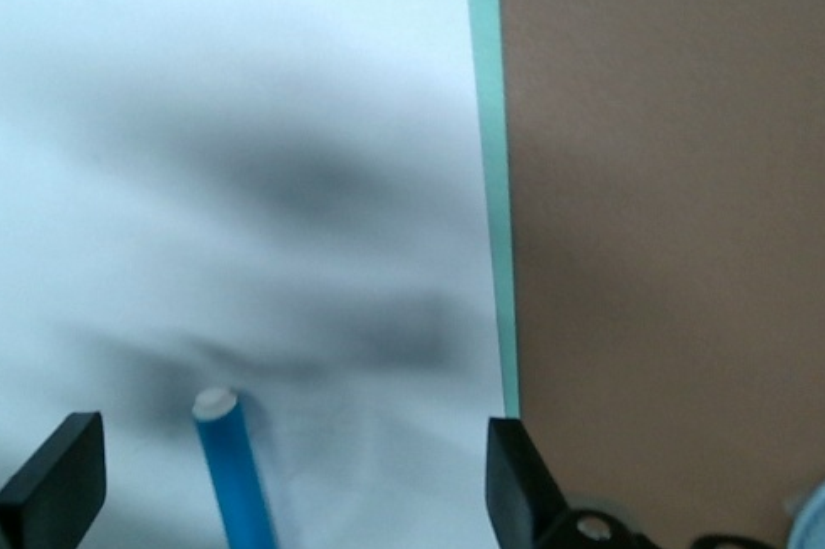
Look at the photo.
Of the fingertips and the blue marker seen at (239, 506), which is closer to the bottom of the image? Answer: The blue marker seen at (239, 506).
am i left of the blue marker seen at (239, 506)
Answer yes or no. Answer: No.
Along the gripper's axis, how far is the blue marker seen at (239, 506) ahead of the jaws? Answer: 5 cm.
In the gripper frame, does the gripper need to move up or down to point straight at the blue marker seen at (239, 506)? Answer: Down.
